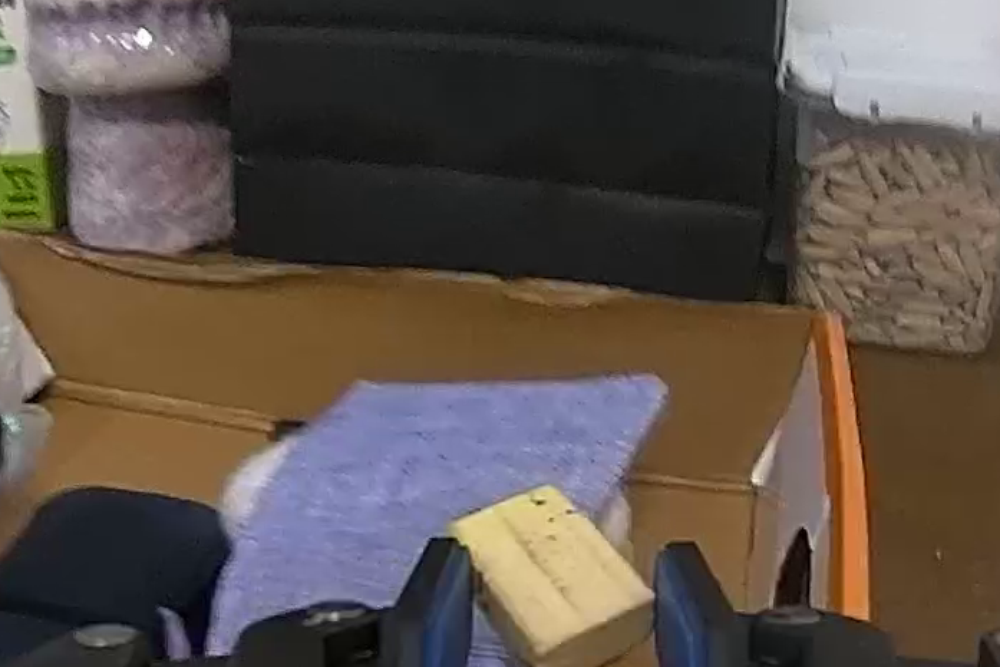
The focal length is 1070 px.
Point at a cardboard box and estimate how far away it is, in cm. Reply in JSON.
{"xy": [182, 369], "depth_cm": 38.8}
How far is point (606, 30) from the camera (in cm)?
43.4
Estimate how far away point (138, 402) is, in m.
0.397
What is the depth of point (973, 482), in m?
0.371
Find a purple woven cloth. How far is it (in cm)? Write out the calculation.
Pixel: (389, 466)
Opposite edges: (231, 554), (645, 376)
Size in the image = √((645 − 231)² + (554 − 376)²) = 451 px
True size ≈ 12.2 cm
Depth = focal length × true size / size in the image = 1070 × 12.2 / 451 = 28.9 cm
